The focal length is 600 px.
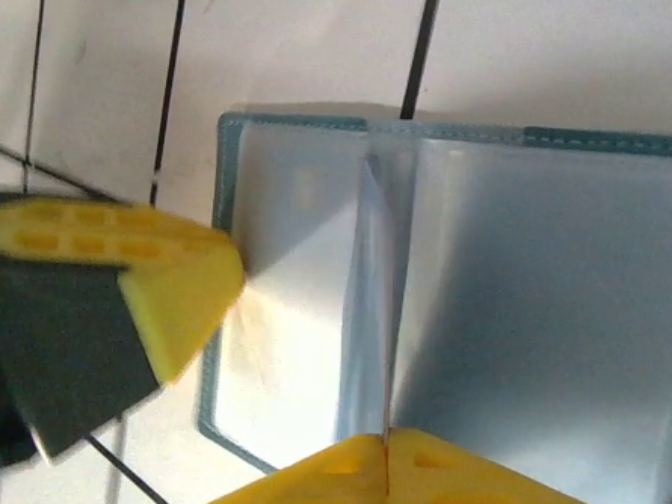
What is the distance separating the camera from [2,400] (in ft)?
0.500

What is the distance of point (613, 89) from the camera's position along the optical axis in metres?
0.116

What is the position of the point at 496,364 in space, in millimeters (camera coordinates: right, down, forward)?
(34, 24, 126)

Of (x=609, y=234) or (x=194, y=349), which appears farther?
(x=194, y=349)

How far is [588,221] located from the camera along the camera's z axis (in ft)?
0.370

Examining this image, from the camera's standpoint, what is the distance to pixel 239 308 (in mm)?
185

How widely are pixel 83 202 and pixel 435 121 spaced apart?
0.354 ft

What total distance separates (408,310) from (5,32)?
0.832 ft

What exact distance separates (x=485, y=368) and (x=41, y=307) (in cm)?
10.2

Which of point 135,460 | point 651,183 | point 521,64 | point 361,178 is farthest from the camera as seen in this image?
point 135,460

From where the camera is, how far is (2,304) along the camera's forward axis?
0.457 ft

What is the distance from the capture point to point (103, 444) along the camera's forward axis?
0.245m

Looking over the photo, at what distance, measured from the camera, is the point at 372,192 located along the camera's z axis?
0.483 ft

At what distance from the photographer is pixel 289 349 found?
172 millimetres

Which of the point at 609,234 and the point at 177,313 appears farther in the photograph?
the point at 177,313

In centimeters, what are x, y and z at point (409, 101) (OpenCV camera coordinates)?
(1.8, -3.7, 14.6)

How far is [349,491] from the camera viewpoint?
0.072 meters

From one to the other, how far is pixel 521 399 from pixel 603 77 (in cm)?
6.8

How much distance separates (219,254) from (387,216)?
5.1 cm

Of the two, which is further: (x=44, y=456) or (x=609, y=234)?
(x=44, y=456)

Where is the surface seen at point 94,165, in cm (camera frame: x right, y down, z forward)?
(-9.5, -3.4, 24.1)

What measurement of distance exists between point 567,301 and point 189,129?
0.453 feet

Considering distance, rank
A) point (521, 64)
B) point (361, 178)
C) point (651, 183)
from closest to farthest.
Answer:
1. point (651, 183)
2. point (521, 64)
3. point (361, 178)
